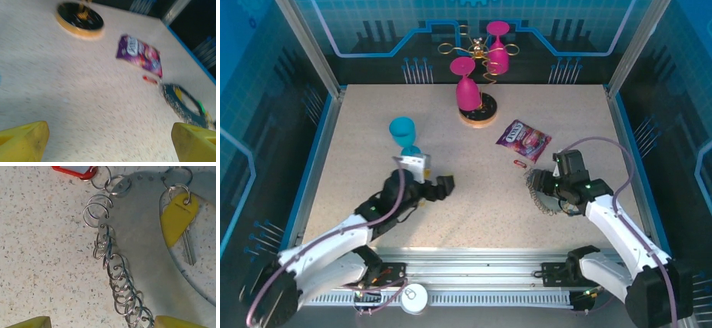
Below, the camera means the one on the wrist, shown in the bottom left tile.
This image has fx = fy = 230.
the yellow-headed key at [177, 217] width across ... 2.2 cm.
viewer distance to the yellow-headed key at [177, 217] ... 18.0 cm.
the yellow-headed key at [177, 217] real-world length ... 4.0 cm.
